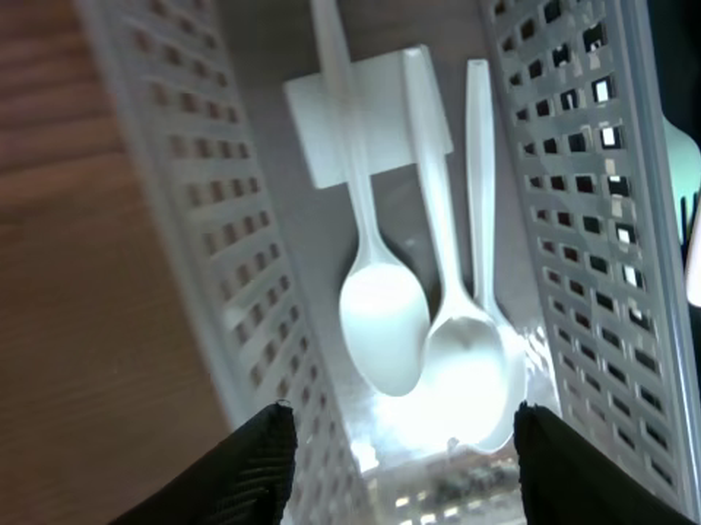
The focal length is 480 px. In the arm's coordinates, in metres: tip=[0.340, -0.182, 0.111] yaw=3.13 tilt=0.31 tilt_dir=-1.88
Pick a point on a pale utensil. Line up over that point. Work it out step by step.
Pale utensil: at (383, 299)
Going straight down, the gripper lands at: (375, 295)
Offset right in the picture ≈ 0.004 m
Offset up in the picture ≈ -0.002 m
Picture right, in the arm's axes = (cos(yaw), sin(yaw)) = (cos(3.13), sin(3.13)) = (-1.000, 0.012)
Picture up, in the arm's axes = (-sin(yaw), cos(yaw)) = (-0.012, -1.000)
Move = offset right × picture right + offset up × picture up = 0.004 × (-1.000, 0.012) + (-0.002) × (-0.012, -1.000) = (-0.004, 0.002) m
Goal = tip + move = (0.340, -0.182) + (-0.004, 0.002) = (0.336, -0.180) m
Length of the move = √((-0.004)² + 0.002²) = 0.004 m
Lined up already (within 0.02 m)? 0.004 < 0.02, so yes
